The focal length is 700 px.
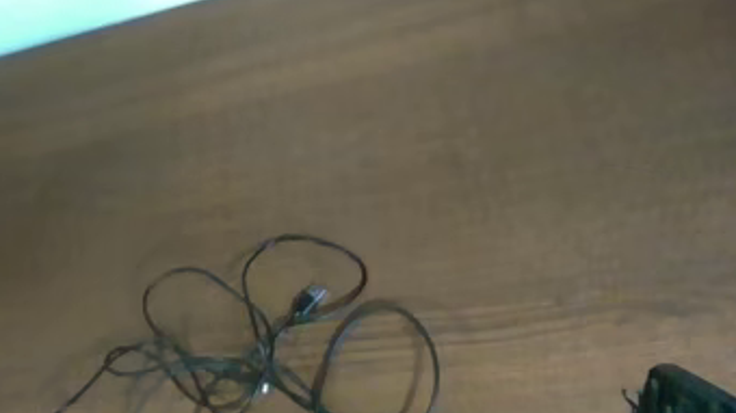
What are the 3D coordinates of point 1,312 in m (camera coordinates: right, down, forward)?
(-0.368, 0.107, 0.685)

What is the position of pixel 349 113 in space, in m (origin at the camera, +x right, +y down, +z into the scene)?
(-0.019, -0.091, 0.678)

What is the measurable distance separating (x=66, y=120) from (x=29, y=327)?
231 millimetres

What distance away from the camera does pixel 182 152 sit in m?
0.704

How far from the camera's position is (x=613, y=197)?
0.594m

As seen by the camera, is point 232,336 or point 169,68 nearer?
point 232,336

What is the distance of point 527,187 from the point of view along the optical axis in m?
0.612

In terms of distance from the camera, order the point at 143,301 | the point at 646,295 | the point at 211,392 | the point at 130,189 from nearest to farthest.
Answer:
the point at 646,295 < the point at 211,392 < the point at 143,301 < the point at 130,189

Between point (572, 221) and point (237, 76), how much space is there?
36.2cm

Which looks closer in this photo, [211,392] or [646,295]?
[646,295]

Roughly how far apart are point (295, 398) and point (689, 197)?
0.355 m

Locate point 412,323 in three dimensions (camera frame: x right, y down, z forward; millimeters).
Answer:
(35, 94, 594)

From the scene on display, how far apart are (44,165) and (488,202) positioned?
47.5 cm

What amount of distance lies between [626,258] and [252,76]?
15.49 inches

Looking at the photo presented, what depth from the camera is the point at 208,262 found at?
2.145 feet

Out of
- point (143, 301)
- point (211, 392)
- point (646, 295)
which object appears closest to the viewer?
point (646, 295)

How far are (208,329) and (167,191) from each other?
15.1 cm

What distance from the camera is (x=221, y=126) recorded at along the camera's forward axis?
0.705 meters

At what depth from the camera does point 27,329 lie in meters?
0.672

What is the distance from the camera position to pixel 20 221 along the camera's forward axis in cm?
72.1

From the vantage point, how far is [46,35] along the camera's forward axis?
79.7 centimetres

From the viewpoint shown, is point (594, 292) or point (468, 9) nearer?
point (594, 292)

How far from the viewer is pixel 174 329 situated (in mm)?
638
